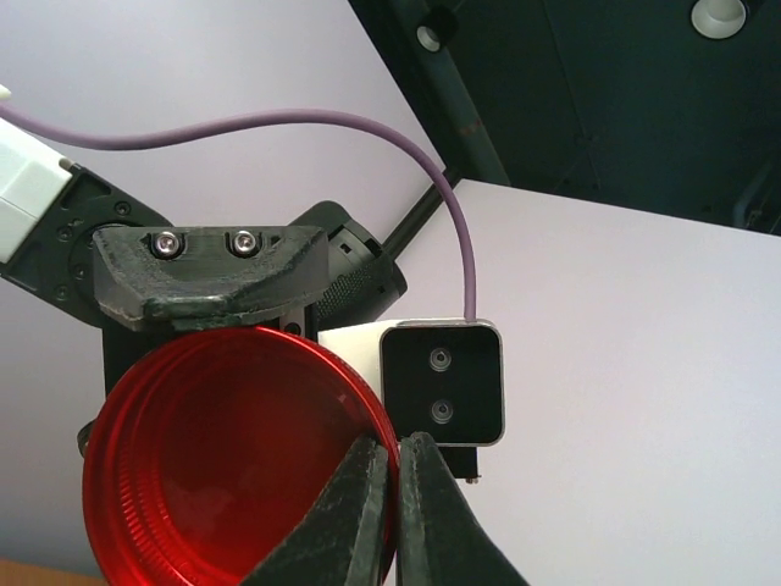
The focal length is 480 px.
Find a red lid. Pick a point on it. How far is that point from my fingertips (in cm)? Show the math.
Where the fingertips would meet: at (396, 461), depth ≈ 9.5 cm
Red lid: at (221, 436), depth ≈ 9.8 cm
Forward = object depth - fingertip depth = 9.8 - 9.5 = 0.3 cm
Right of the fingertips ≈ -3.6 cm
Down from the fingertips ≈ -0.4 cm
Distance = √(forward² + right² + down²) = √(0.3² + (-3.6)² + (-0.4)²) = 3.6 cm
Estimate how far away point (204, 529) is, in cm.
10.0
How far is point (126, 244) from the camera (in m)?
0.131
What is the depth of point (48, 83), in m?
0.546
